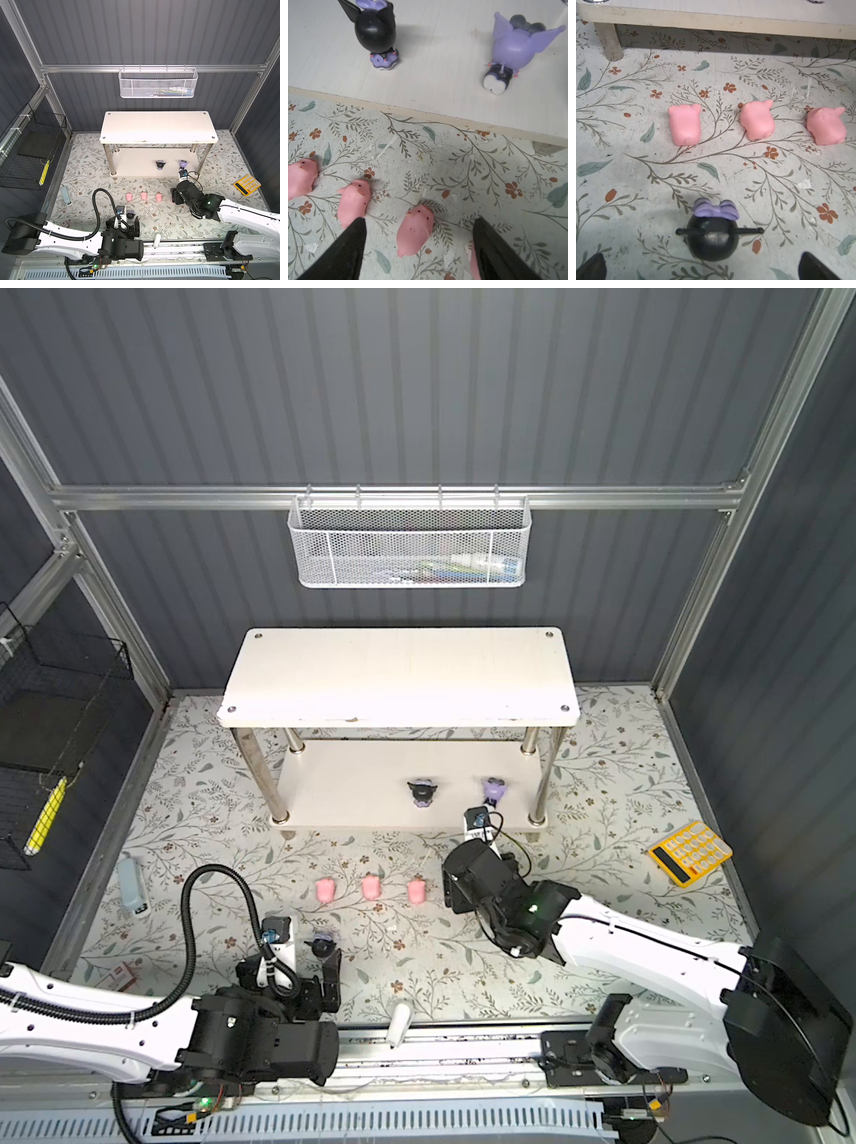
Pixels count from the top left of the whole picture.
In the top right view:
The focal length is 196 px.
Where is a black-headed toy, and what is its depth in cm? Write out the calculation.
Location: (712, 240)
Edges: (694, 256), (736, 208)
Size in pixels = √((736 - 694)² + (256 - 208)²) = 64 px
Real size ≈ 3.9 cm
Depth = focal length · real size / size in pixels = 196 · 3.9 / 64 = 11.9 cm
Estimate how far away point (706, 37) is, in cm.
29.5
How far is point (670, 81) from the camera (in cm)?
24.5
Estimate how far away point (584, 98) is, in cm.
21.8
